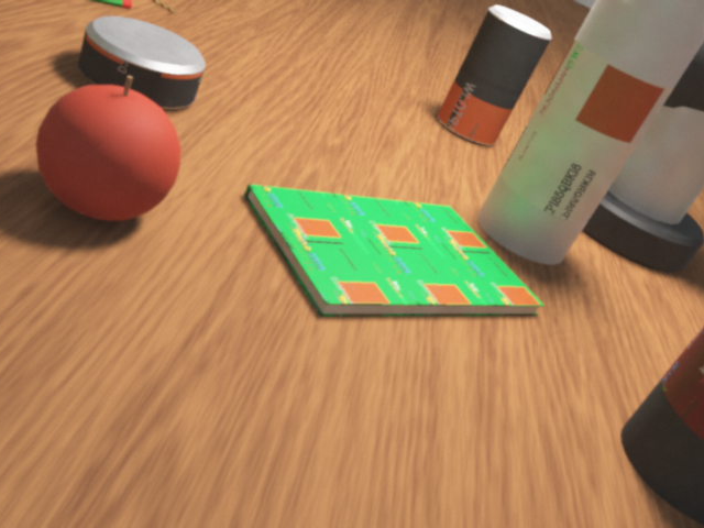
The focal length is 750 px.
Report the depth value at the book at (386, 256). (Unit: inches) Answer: 18.1 in
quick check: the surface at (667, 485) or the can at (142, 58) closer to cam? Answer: The surface at (667, 485)
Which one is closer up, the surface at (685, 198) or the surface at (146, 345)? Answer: The surface at (146, 345)
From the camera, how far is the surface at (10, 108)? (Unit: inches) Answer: 17.6 in
